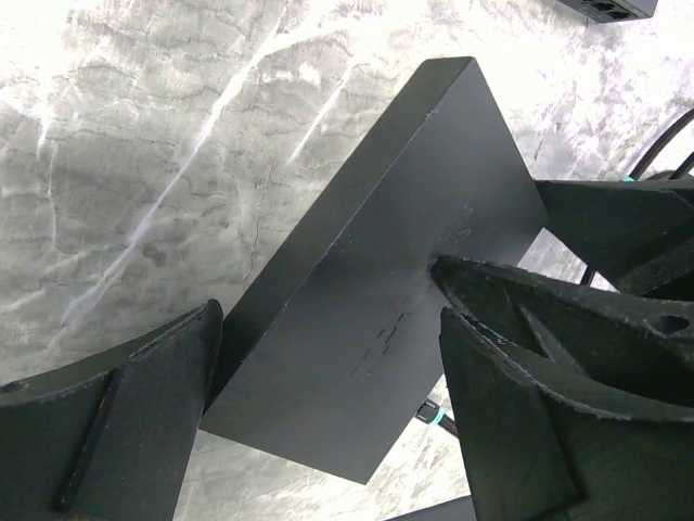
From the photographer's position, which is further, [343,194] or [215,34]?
[343,194]

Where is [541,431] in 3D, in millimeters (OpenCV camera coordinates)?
(33, 29, 72)

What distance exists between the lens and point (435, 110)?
5.77 inches

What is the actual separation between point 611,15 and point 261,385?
0.24m

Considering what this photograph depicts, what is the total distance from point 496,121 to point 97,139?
0.14 meters

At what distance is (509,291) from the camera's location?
145 millimetres

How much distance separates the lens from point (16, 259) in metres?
0.11

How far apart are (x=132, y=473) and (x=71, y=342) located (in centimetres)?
5.8

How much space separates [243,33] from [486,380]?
0.12 m

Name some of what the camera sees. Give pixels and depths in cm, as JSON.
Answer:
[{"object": "plug", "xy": [431, 413], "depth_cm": 24.1}, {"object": "switch", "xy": [380, 282], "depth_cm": 15.7}]

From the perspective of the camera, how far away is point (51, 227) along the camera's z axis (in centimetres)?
11.6

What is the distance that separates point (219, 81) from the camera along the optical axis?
0.13 meters

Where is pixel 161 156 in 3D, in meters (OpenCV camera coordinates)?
(-0.055, -0.032, 0.127)

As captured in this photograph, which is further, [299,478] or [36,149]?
[299,478]

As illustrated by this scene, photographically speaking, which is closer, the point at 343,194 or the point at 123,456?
the point at 123,456

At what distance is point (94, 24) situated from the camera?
0.354 feet

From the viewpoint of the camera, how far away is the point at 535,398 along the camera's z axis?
2.95 inches

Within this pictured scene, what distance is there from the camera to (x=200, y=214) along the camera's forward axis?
0.456ft
